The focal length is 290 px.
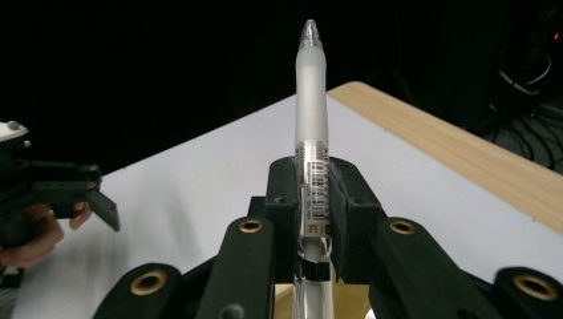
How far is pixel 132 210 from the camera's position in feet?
1.33

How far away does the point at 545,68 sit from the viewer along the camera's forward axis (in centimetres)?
126.5

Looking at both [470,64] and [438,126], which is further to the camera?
[470,64]

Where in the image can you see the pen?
(312, 113)

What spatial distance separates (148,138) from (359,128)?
0.57 m

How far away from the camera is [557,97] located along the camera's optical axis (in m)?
1.41

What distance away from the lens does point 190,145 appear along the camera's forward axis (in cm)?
50.6

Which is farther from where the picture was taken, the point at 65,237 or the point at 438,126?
the point at 438,126

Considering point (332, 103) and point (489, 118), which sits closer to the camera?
point (332, 103)

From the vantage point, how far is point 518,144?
129.8cm

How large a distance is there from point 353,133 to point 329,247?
1.187ft

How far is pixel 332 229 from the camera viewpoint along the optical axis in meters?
0.09

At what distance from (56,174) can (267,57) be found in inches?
26.57

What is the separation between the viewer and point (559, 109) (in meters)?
1.37

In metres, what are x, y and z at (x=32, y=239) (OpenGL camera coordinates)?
(-0.250, -0.081, -0.288)

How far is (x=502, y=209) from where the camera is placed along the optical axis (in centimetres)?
28.5

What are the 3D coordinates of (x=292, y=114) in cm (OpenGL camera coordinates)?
(2.1, 7.8, -51.0)

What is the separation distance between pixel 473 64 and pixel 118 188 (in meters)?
1.36
